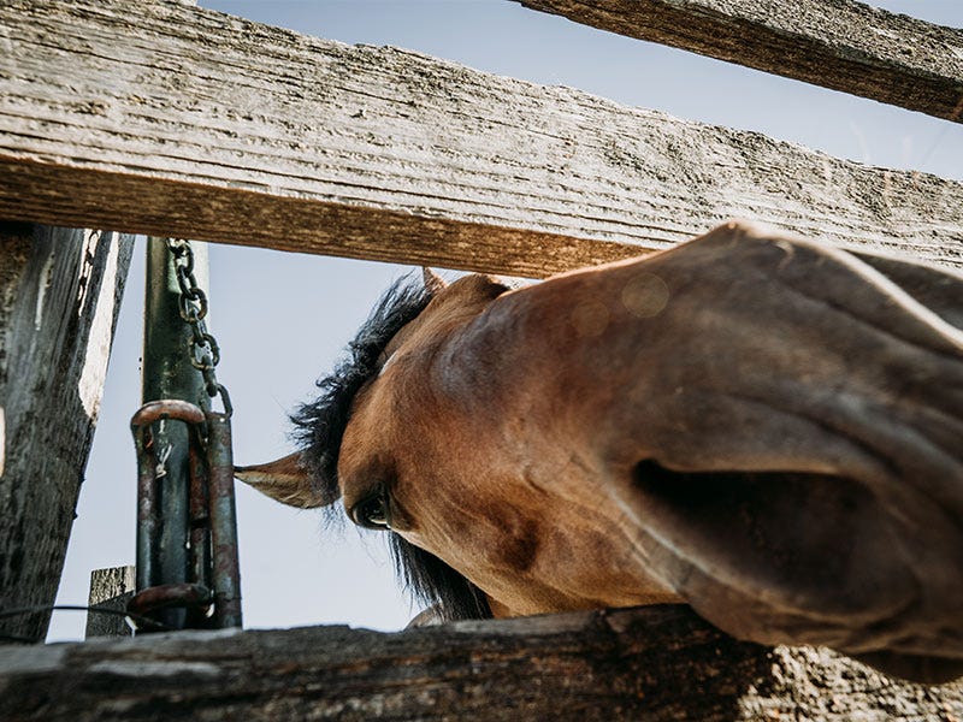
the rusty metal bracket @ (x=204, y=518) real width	0.085 meters
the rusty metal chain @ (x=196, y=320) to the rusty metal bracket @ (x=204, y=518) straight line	0.229 meters
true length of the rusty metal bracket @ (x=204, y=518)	0.199 meters
